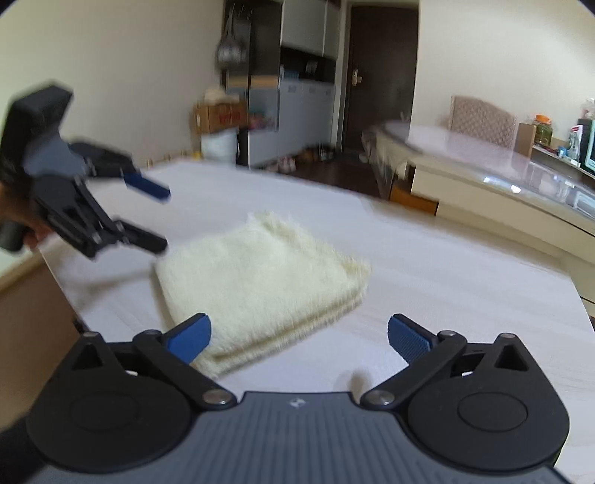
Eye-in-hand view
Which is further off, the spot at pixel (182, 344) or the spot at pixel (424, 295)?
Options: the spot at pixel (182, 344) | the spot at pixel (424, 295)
the spot at pixel (424, 295)
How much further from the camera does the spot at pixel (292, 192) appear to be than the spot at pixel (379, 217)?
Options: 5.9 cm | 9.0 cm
5.9 cm
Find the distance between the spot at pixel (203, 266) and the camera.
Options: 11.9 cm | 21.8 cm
21.8 cm
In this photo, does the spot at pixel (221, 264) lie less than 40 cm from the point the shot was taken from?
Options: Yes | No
Yes
